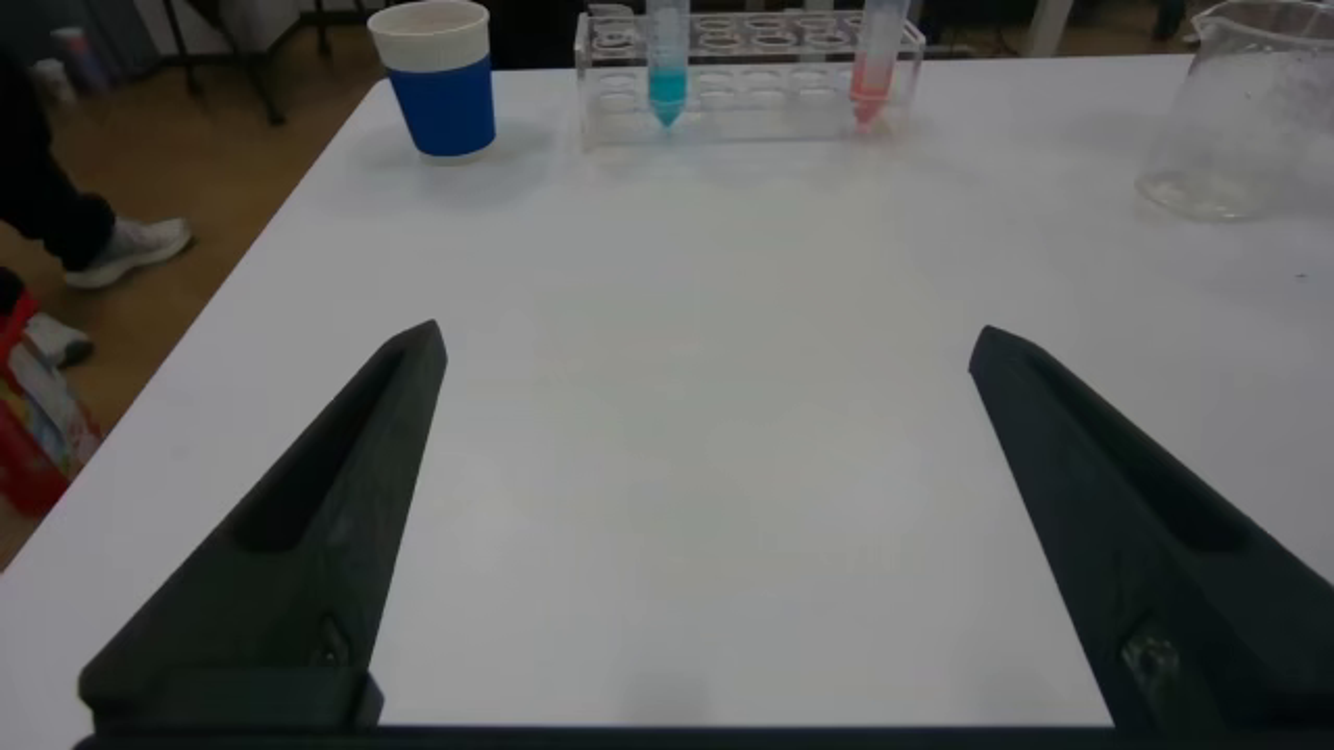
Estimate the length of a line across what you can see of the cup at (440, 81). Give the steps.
Real size ≈ 6.4 cm
Edge pixels: (392, 84), (489, 78)
Apparent size = √((489 - 392)² + (84 - 78)²) = 97 px
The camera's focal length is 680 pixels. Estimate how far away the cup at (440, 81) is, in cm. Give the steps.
Distance = focal length · real size / apparent size = 680 · 6.4 / 97 = 44.9 cm
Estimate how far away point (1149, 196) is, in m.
0.43
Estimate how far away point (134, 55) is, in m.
2.65
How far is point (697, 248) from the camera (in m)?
0.40
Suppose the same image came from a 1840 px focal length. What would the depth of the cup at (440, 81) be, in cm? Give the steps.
Distance = focal length · real size / apparent size = 1840 · 6.4 / 97 = 121.4 cm
